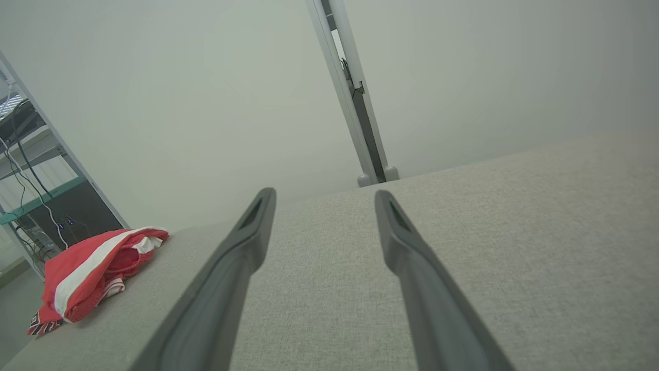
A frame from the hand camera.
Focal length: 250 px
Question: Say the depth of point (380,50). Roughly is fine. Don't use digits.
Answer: sixty-three centimetres

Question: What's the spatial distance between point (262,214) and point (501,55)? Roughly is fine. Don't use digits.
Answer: seventy-three centimetres

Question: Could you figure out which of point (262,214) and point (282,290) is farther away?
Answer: point (282,290)

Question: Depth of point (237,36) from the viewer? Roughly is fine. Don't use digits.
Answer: sixty-five centimetres

